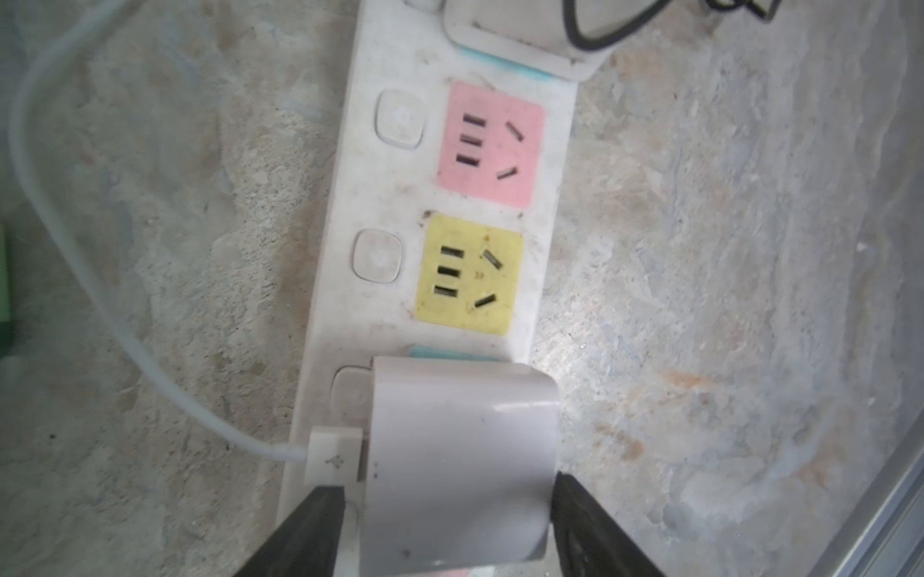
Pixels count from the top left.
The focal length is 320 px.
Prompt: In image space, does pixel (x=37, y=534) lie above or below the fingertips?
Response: below

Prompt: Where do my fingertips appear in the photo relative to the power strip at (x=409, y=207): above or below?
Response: below

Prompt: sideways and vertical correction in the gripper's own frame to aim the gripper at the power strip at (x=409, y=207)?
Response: 13 millimetres to the left, then 67 millimetres up

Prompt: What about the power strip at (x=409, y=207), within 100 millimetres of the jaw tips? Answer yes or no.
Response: yes

